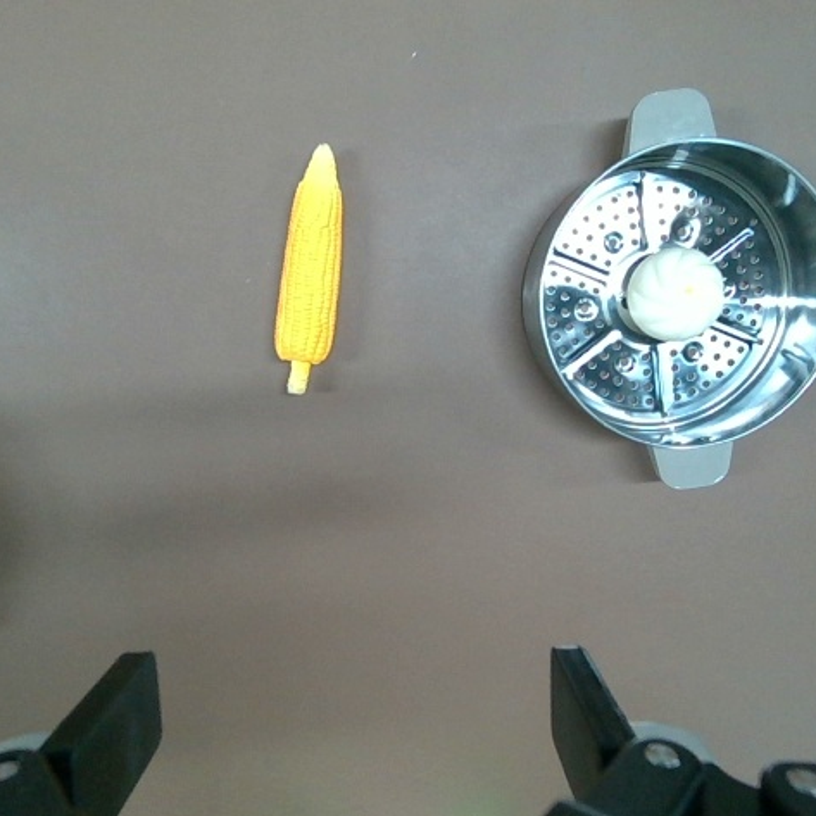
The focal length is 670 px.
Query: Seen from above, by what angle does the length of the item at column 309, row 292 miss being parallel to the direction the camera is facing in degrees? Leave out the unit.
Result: 8
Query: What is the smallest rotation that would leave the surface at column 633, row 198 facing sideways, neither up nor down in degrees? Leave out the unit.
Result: 85
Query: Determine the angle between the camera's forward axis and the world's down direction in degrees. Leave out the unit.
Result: 9
